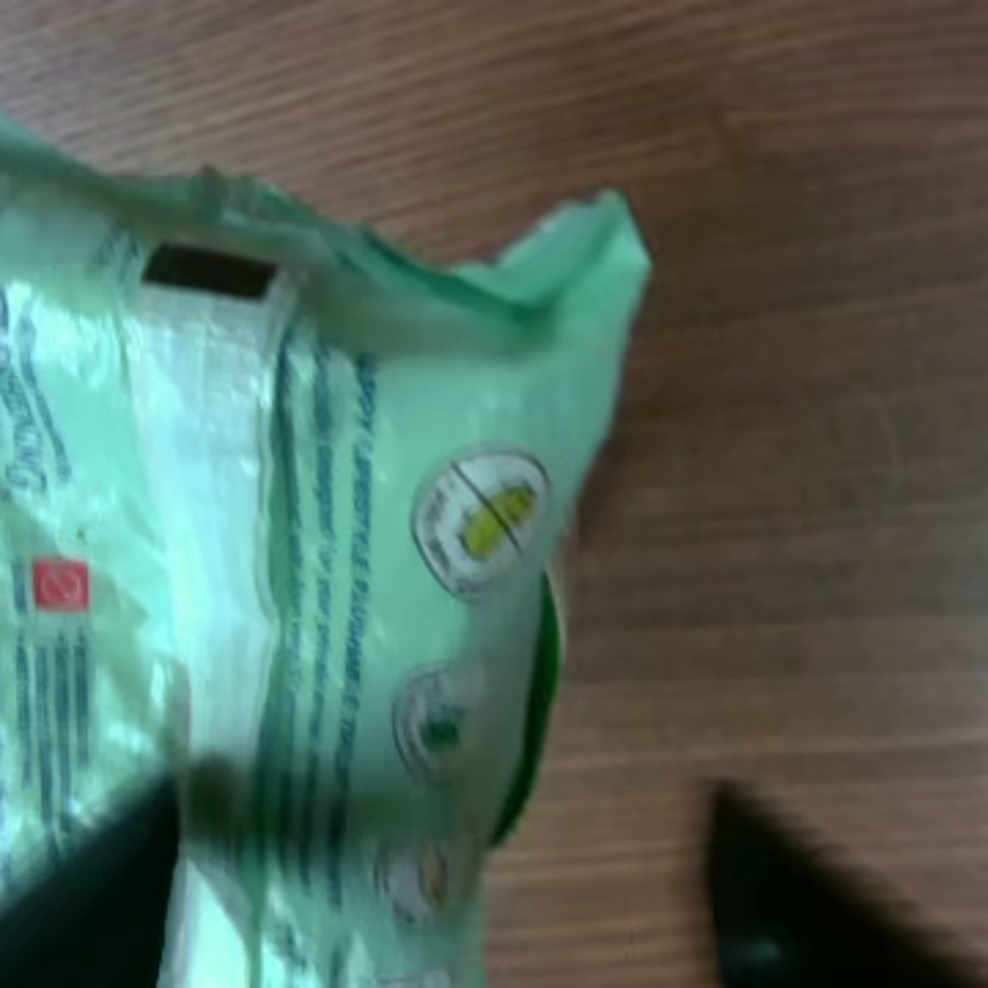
Lining my fingers up with the pale green plastic packet at (220, 434) takes a sideways move of 1.7 centimeters left.
